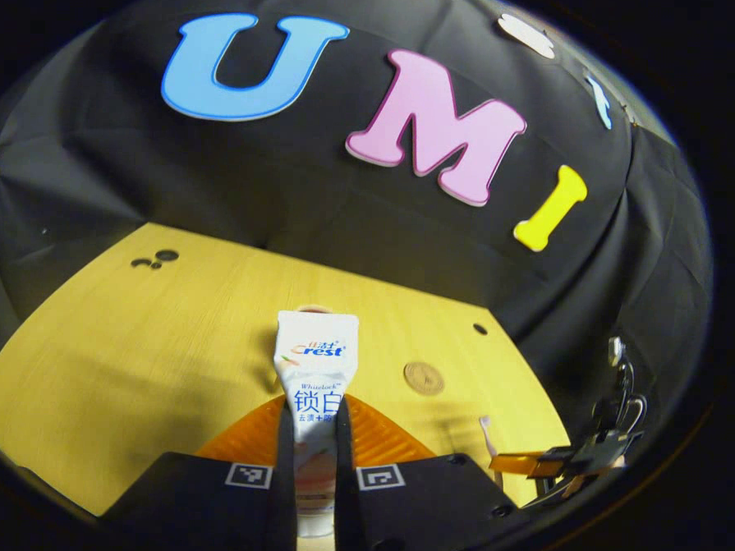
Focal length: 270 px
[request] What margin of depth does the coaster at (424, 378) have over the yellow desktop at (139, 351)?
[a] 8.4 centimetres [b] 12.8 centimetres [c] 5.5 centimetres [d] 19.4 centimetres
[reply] d
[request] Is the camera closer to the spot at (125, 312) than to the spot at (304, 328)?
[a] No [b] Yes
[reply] a
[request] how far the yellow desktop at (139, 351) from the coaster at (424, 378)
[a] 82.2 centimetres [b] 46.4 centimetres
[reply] b
